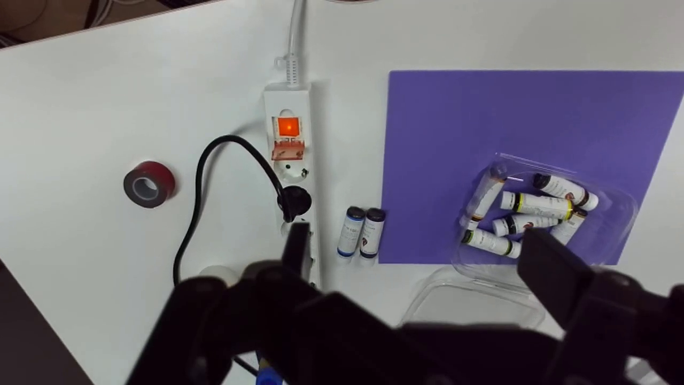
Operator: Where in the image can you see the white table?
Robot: 342,133
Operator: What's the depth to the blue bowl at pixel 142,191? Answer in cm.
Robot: I can't answer that: there isn't a blue bowl in the photo.
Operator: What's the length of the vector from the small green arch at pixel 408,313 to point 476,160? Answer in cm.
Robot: This image doesn't seem to have a small green arch in it.
